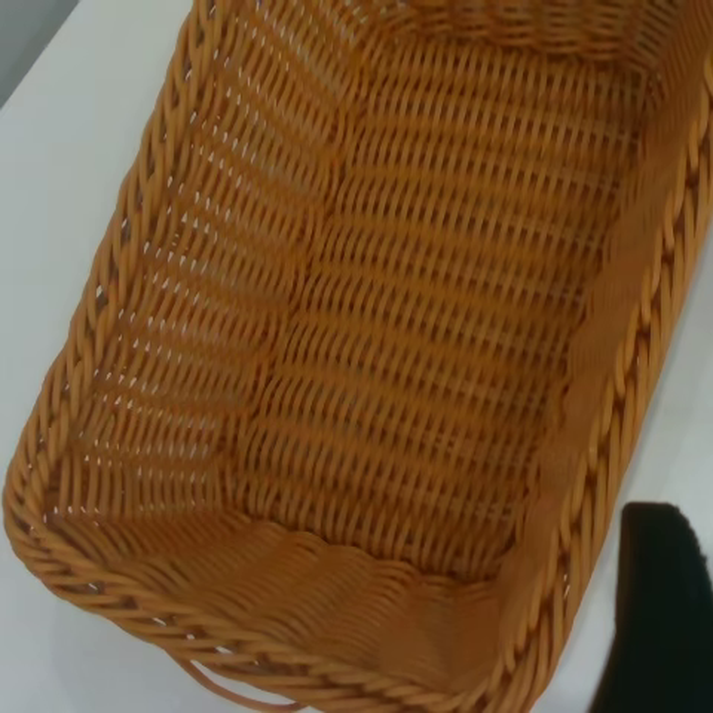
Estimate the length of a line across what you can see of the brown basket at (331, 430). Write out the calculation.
Actual size ≈ 19.3 cm
Opposite edges: (112, 221), (647, 399)
Size in the image = sqrt((647 - 112)^2 + (399 - 221)^2) = 564 px
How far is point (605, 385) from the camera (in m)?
0.282
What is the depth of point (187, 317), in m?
0.339
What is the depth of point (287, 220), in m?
0.384
